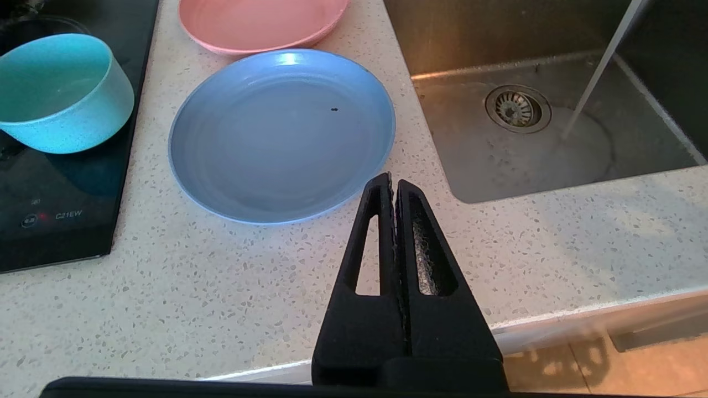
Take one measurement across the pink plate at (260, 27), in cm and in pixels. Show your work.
Physical size ≈ 16.7 cm
Opposite edges: (182, 27), (334, 27)
Size in pixels = 334 − 182 = 152 px
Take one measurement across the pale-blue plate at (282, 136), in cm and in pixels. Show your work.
Physical size ≈ 19.9 cm
Opposite edges: (168, 151), (395, 123)
Size in pixels = √((395 − 168)² + (151 − 123)²) = 229 px
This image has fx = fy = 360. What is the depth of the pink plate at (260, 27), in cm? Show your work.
Depth = focal length × physical size / size in pixels = 360 × 16.7 / 152 = 39.6 cm
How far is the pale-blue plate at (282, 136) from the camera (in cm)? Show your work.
Depth = focal length × physical size / size in pixels = 360 × 19.9 / 229 = 31.3 cm
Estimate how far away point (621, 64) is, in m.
0.69
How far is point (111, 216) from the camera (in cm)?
30.8
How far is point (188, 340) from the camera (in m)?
0.26
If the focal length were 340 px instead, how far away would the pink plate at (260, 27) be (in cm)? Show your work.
Depth = focal length × physical size / size in pixels = 340 × 16.7 / 152 = 37.4 cm
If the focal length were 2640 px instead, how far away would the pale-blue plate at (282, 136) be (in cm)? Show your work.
Depth = focal length × physical size / size in pixels = 2640 × 19.9 / 229 = 229.4 cm
